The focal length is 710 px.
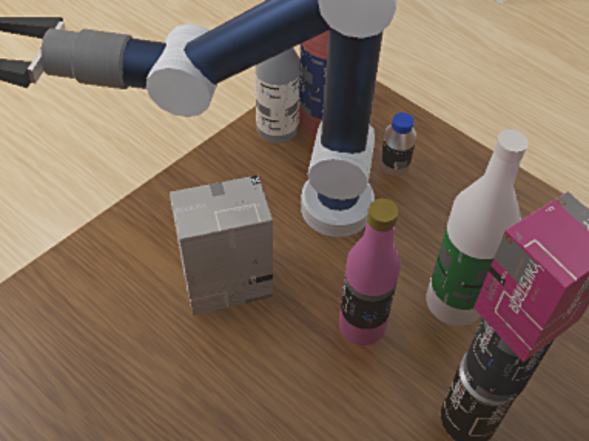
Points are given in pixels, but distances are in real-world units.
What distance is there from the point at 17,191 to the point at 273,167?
1013mm

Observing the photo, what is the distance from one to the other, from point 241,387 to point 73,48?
0.44 metres

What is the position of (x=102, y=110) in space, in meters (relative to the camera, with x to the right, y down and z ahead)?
(-0.528, -0.306, 2.014)

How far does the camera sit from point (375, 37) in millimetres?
737

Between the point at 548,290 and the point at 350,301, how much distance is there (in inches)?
12.64

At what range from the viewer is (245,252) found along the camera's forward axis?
0.83 meters

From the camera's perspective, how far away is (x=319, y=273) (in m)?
0.94

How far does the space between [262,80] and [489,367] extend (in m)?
0.52

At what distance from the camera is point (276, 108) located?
102.8cm

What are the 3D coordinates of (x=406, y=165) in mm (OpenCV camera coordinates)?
(165, -81, 1036)

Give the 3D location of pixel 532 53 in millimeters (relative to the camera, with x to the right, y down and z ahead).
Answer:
(771, -542, 2222)

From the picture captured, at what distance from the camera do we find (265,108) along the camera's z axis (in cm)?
103.4

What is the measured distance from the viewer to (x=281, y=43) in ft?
2.51

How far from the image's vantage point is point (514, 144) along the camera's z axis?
67.8cm

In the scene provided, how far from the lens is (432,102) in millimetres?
2067

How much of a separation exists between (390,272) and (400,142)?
0.29 meters

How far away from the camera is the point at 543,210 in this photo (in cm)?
54.8
